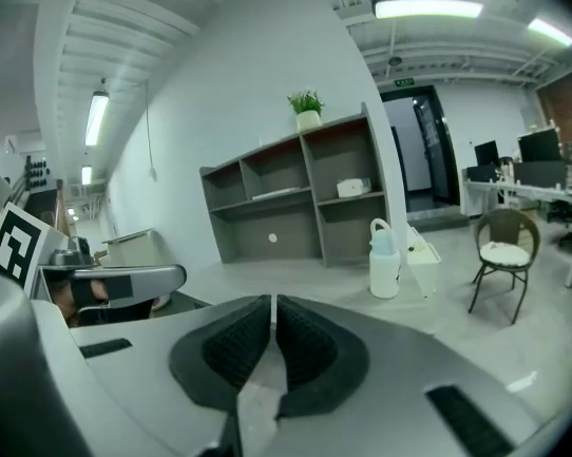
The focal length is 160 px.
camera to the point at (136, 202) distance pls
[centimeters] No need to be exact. 162
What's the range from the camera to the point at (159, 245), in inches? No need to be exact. 59
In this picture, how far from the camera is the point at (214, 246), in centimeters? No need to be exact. 107
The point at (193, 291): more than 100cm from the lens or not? No
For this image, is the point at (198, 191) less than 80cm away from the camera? No
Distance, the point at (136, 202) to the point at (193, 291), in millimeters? 2019
